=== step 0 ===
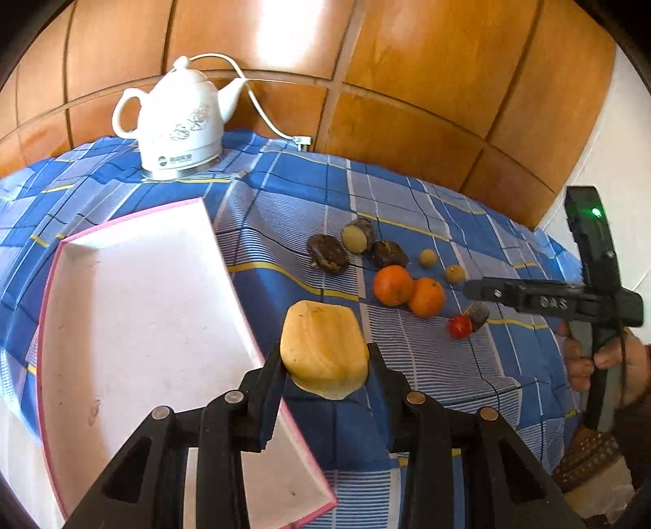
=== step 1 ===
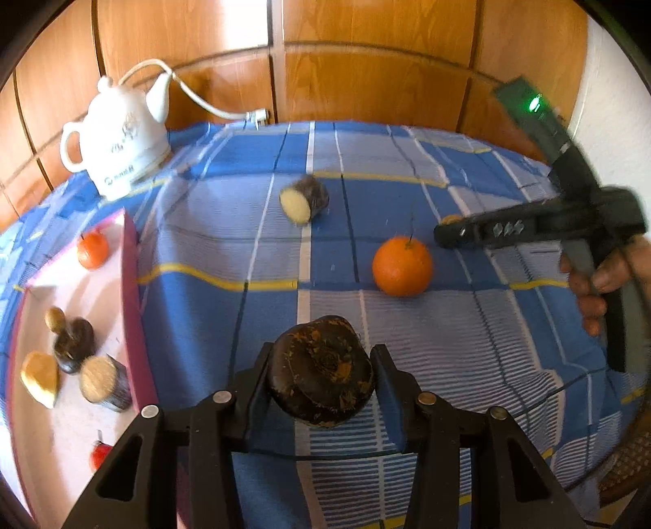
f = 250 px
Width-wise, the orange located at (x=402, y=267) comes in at four centimetres.
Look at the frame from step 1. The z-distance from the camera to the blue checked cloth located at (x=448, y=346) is fourteen centimetres.
